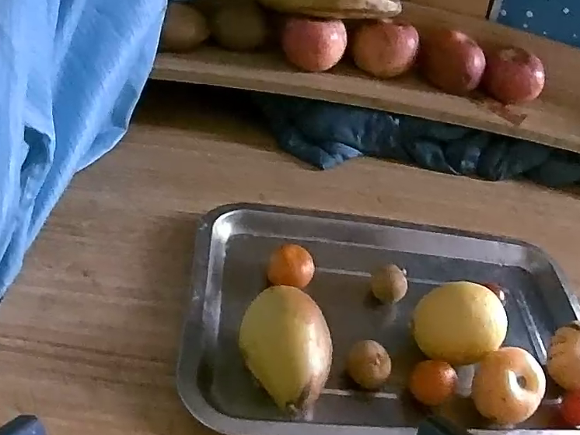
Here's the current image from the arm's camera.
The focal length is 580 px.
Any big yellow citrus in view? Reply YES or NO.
YES
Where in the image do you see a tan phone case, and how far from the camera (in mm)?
No tan phone case in view
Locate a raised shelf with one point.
(575, 124)
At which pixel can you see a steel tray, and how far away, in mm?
(226, 225), 421 millimeters
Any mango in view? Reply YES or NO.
YES
